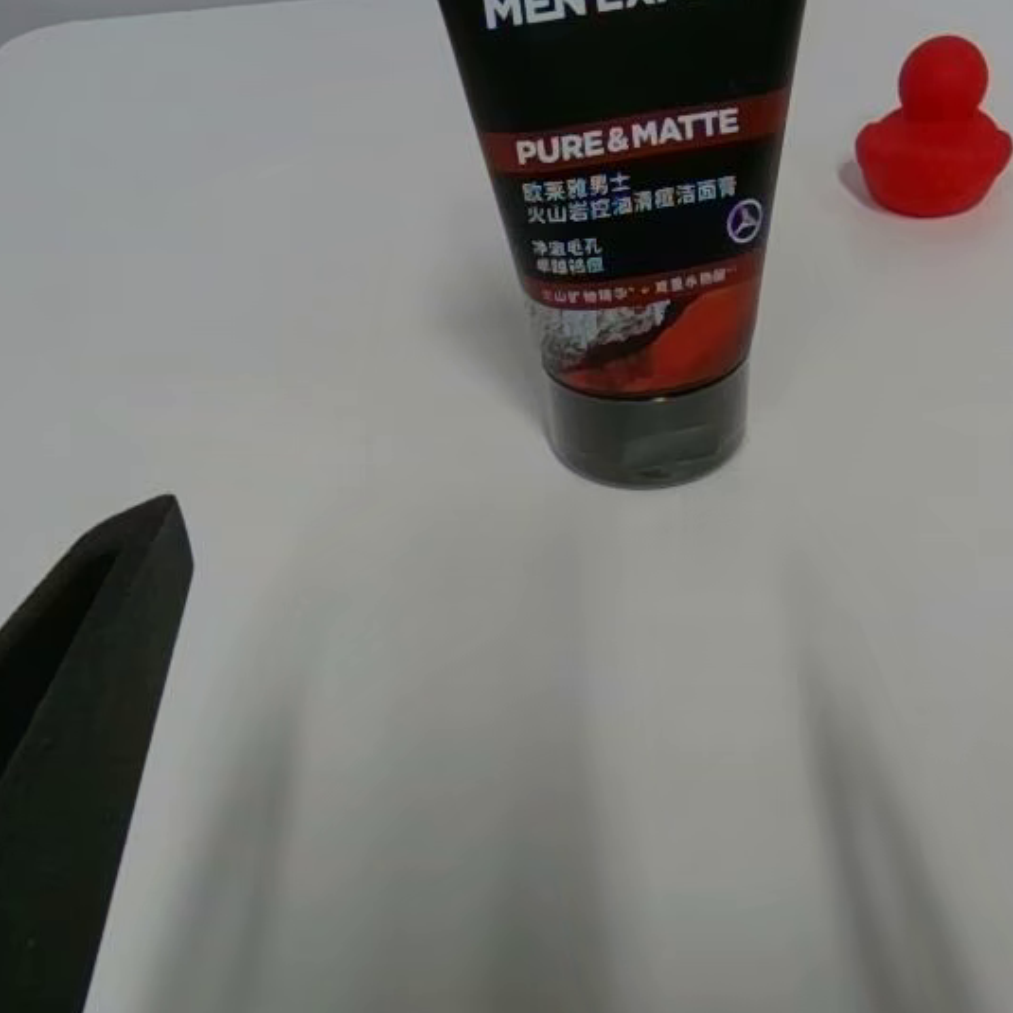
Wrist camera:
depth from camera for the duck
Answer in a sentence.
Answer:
Seen from the camera, the duck lies at a depth of 14.2 inches.
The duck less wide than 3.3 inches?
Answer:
Yes.
